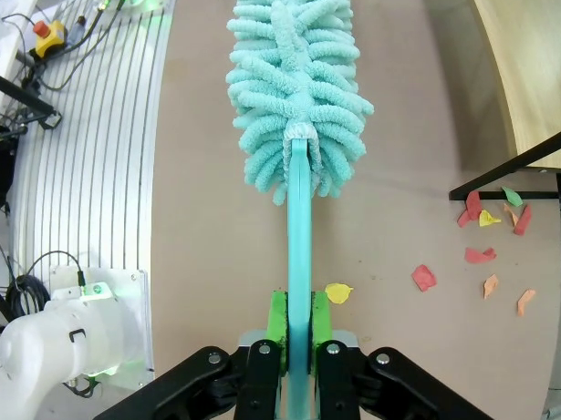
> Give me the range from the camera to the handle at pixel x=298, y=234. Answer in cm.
Estimated at 12.5 cm.
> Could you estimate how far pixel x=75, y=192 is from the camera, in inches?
Roughly 23.6 in.
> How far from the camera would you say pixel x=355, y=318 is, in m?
Roughly 0.383 m.
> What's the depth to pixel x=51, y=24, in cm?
Pixel x=51, y=24 sits about 61.4 cm away.
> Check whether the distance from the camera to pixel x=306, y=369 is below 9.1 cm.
No
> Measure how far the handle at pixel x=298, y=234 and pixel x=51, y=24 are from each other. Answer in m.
0.927 m
